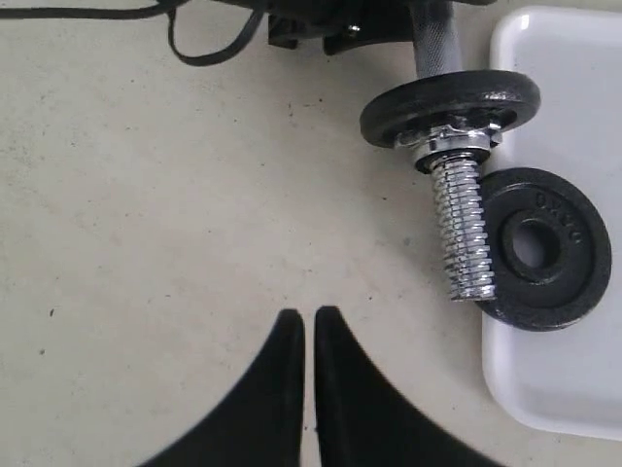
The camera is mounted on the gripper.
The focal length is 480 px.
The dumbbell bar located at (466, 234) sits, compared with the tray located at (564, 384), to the left in the photo.
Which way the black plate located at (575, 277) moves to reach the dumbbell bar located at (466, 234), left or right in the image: left.
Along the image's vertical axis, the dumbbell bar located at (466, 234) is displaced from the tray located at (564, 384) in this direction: up.
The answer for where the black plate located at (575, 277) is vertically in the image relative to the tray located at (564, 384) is up.
